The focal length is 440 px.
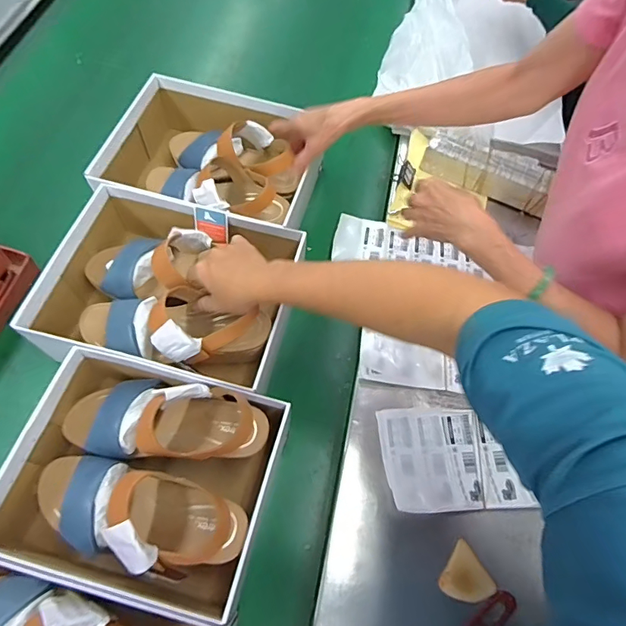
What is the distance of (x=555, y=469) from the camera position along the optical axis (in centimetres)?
22.3

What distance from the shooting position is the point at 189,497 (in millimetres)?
468

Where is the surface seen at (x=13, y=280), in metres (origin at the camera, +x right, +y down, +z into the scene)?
(-0.425, -0.046, 0.624)

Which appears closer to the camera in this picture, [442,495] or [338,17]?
[442,495]

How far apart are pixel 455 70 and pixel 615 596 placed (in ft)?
2.81

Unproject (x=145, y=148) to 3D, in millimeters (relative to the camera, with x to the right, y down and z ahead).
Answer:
(-287, -281, 753)

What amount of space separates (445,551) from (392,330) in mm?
315

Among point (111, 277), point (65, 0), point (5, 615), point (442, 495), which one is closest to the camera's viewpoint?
point (5, 615)

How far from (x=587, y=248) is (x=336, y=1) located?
3.297 ft

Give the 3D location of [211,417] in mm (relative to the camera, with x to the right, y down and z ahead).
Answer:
(-119, 122, 516)

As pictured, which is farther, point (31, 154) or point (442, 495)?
point (31, 154)

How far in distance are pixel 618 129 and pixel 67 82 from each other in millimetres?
931

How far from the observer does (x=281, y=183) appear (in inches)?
26.63

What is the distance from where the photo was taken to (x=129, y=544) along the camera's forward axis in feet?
1.33

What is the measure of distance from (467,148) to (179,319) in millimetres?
552

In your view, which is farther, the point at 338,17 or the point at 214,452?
the point at 338,17

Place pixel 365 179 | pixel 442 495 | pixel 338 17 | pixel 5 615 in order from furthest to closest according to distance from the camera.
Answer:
1. pixel 338 17
2. pixel 365 179
3. pixel 442 495
4. pixel 5 615

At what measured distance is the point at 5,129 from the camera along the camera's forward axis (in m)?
0.82

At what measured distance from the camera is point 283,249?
2.053 feet

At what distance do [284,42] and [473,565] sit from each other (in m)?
1.08

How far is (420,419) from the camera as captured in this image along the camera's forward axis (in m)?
0.58

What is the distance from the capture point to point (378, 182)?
2.630ft

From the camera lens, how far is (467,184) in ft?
2.51
